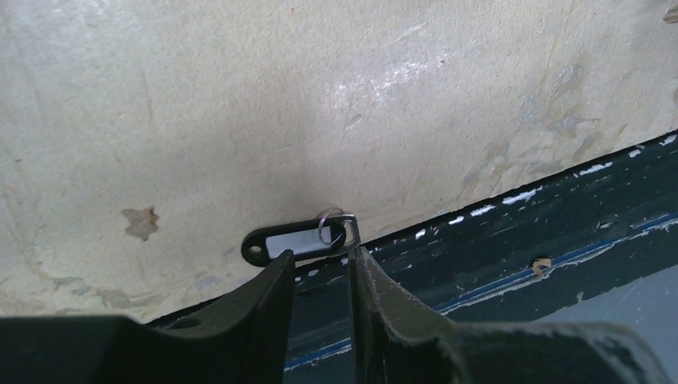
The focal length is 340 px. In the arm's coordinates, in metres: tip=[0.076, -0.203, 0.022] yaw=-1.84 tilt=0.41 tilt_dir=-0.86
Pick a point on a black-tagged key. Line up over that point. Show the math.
Black-tagged key: at (297, 240)
Spot straight below the gripper: (319, 231)
Gap right in the picture: about -0.010 m
Gap up in the picture: about -0.004 m
Picture right, in the arm's axes = (cos(yaw), sin(yaw)) = (cos(-1.84), sin(-1.84)) = (-0.266, -0.964)
Picture up, in the arm's axes = (-sin(yaw), cos(yaw)) = (0.964, -0.266)
Move = gap right * picture right + gap up * picture up = -0.010 * (-0.266, -0.964) + (-0.004) * (0.964, -0.266) = (-0.001, 0.011) m
Target = tip + move = (0.076, -0.203) + (-0.001, 0.011) = (0.075, -0.192) m
Distance to move = sqrt((-0.001)^2 + 0.011^2) = 0.011 m
Lined up before moving (within 0.02 m)? 0.011 < 0.02, so yes
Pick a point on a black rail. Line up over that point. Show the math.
Black rail: at (520, 240)
Spot straight below the gripper: (319, 231)
Gap right in the picture: about 0.117 m
Gap up in the picture: about -0.024 m
Picture right, in the arm's axes = (cos(yaw), sin(yaw)) = (cos(-1.84), sin(-1.84)) = (-0.266, -0.964)
Picture up, in the arm's axes = (-sin(yaw), cos(yaw)) = (0.964, -0.266)
Move = gap right * picture right + gap up * picture up = 0.117 * (-0.266, -0.964) + (-0.024) * (0.964, -0.266) = (-0.054, -0.106) m
Target = tip + move = (0.076, -0.203) + (-0.054, -0.106) = (0.022, -0.309) m
Distance to move = sqrt((-0.054)^2 + (-0.106)^2) = 0.119 m
Lined up before moving (within 0.02 m)? 0.119 >= 0.02, so no
